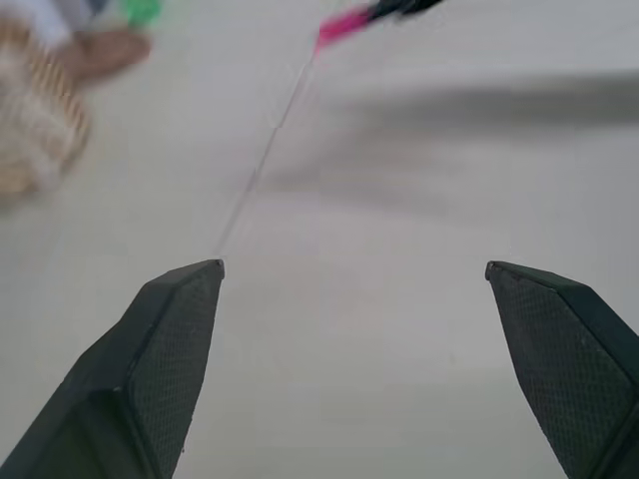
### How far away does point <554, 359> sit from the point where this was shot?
0.074 m

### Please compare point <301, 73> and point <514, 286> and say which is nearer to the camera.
point <514, 286>

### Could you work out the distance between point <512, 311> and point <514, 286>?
0.006 m

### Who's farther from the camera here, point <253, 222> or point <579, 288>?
point <253, 222>

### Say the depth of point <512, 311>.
0.091 m

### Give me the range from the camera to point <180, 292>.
0.075 m

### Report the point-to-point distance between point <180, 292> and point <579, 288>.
0.075 m

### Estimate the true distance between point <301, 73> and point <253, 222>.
0.187 m

